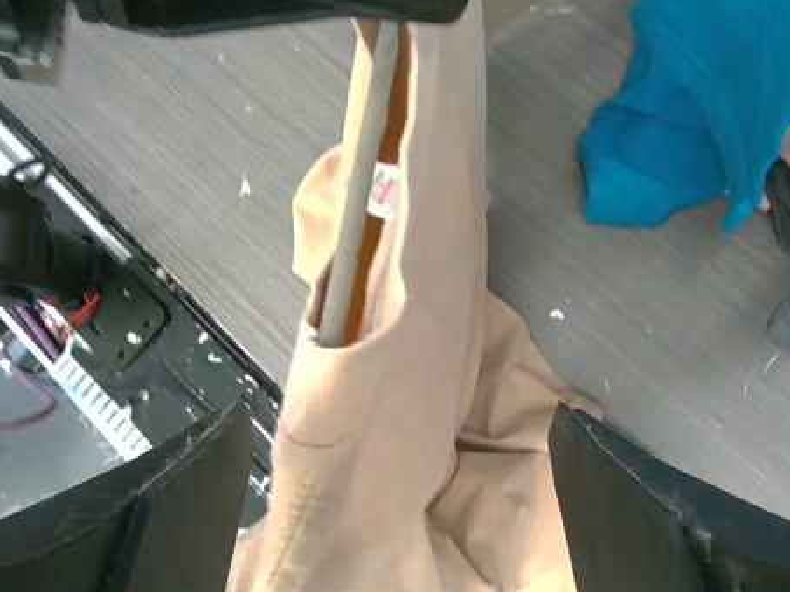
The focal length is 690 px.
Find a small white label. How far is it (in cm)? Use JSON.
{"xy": [385, 185], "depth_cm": 19.2}
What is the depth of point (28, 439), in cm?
60.2
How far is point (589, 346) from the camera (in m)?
0.513
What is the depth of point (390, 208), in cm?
19.3
